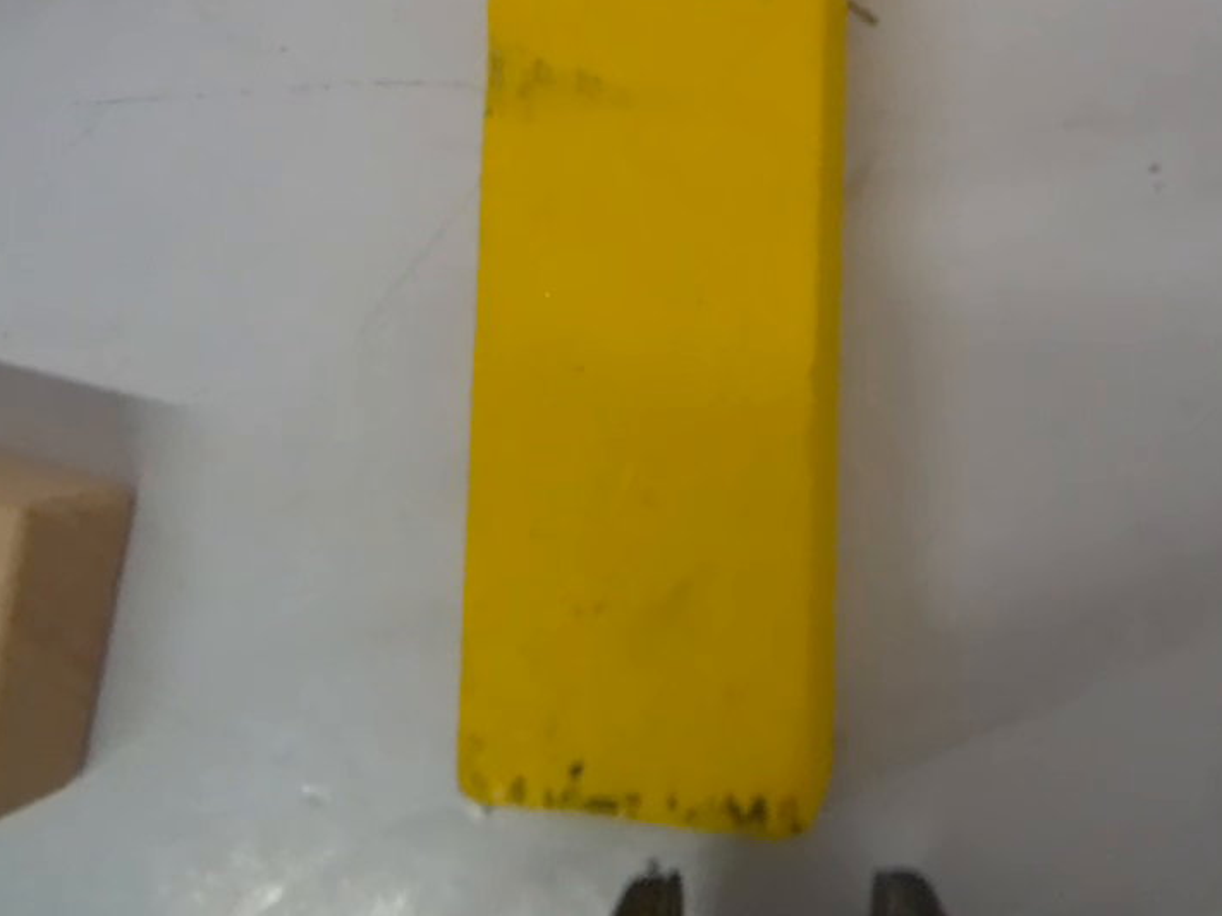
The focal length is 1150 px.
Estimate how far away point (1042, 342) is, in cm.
10.0
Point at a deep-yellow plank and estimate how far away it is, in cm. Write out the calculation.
Location: (653, 239)
Edge pixels: (481, 233), (837, 240)
Size in the image = √((837 - 481)² + (240 - 233)²) = 356 px
True size ≈ 3.0 cm
Distance from the camera = focal length · true size / size in the image = 1150 · 3.0 / 356 = 9.7 cm
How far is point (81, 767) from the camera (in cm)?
11.6
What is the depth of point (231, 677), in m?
0.113
